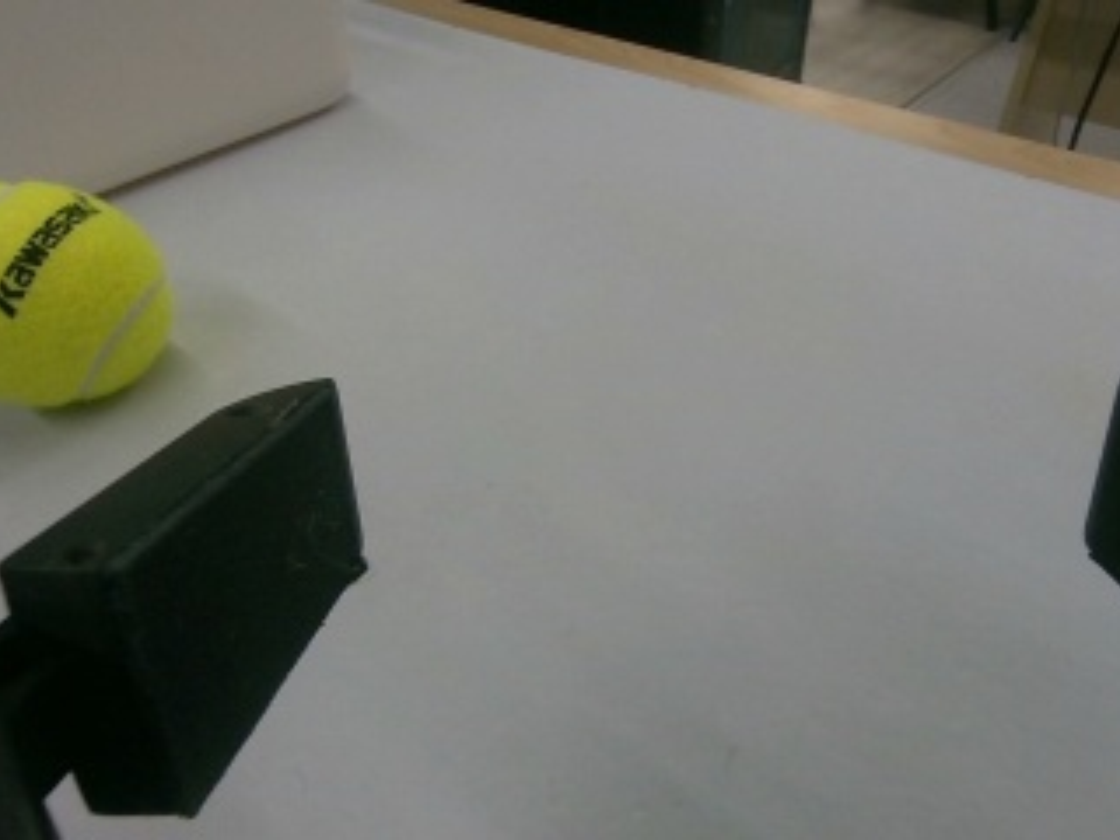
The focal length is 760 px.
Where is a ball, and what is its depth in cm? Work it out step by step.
Pixel: (43, 295)
Opposite edges: (49, 183), (49, 407)
Size in pixels = 407 − 183 = 224 px
Physical size ≈ 6.5 cm
Distance from the camera = focal length × physical size / size in pixels = 760 × 6.5 / 224 = 22.1 cm
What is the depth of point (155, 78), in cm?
33.4
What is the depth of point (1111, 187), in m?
0.398
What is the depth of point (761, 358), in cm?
26.5
